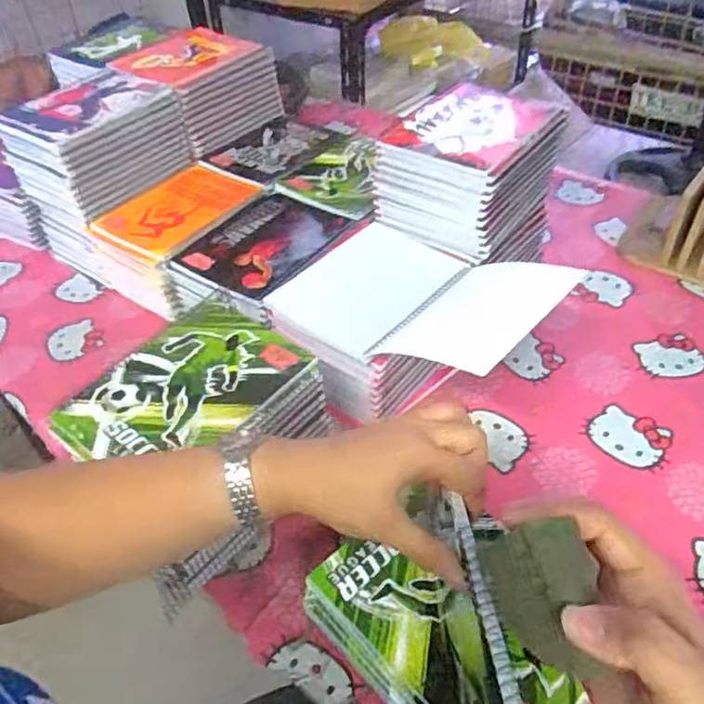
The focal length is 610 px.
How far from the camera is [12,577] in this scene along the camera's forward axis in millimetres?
363

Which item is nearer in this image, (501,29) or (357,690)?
(357,690)

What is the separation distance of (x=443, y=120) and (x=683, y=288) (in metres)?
0.40

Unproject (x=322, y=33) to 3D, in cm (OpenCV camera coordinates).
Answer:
(-8.0, -87.4, 168.2)

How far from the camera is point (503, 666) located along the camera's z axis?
0.42 metres

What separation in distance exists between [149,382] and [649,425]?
529 mm

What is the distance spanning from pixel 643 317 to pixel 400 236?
333 millimetres

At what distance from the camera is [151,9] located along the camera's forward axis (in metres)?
1.45

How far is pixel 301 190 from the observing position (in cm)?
86.7

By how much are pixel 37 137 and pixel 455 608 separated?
749 mm

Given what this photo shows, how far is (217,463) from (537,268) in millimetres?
404

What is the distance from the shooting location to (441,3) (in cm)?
195.7

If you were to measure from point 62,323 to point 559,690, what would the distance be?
0.75m

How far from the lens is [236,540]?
586 mm

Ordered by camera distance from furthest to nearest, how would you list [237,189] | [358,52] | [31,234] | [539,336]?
[358,52] > [31,234] > [237,189] > [539,336]

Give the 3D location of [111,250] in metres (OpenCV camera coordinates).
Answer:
(-0.327, -0.139, 0.835)

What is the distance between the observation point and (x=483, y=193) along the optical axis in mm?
673

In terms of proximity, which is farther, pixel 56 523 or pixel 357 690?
pixel 357 690

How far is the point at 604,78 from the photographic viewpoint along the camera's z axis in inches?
71.12

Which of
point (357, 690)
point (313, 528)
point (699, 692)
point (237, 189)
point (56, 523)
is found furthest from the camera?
point (237, 189)

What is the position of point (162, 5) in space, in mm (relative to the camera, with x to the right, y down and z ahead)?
(-448, -822, 1451)

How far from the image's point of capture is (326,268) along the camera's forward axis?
0.73 metres

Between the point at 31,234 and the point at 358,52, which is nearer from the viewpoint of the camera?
the point at 31,234
